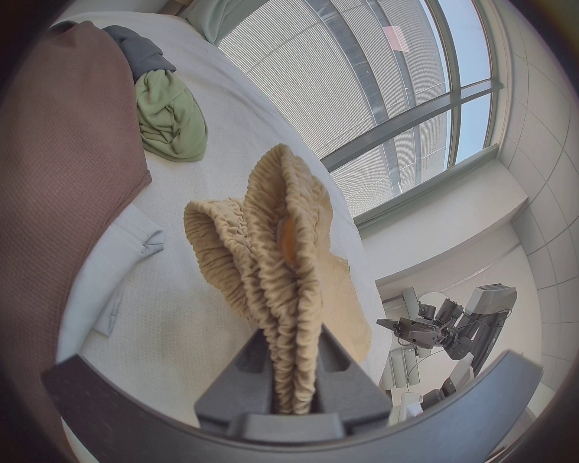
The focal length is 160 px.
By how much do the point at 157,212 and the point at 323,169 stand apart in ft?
3.92

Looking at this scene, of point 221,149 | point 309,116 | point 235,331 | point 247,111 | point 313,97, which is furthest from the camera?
point 309,116

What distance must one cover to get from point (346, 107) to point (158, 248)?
1471mm

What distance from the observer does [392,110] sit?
40.28 inches

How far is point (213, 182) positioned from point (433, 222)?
231.0 centimetres

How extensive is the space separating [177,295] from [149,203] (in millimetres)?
81

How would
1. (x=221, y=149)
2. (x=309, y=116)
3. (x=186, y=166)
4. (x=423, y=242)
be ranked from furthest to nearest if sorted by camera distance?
(x=423, y=242) > (x=309, y=116) > (x=221, y=149) > (x=186, y=166)

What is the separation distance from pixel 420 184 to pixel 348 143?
114.5cm

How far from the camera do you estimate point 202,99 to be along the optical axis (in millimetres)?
212

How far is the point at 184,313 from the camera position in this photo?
3.88 inches

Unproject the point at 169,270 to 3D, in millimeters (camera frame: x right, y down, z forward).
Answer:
(-95, 31, 103)

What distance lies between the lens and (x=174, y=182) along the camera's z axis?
0.438ft

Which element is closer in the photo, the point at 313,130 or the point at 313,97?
the point at 313,97

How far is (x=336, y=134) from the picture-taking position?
122.3cm

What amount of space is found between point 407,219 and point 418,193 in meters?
0.36

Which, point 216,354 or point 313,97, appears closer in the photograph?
point 216,354

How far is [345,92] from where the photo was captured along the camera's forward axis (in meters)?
0.90

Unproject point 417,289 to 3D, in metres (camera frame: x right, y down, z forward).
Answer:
(1.905, 0.854, 1.829)

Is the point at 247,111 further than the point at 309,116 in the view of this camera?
No

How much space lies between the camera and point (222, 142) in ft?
0.73

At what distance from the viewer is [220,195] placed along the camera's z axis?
7.12 inches

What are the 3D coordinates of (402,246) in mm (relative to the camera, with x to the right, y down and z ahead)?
(1422, 192, 1708)

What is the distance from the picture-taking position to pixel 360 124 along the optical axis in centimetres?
115.2
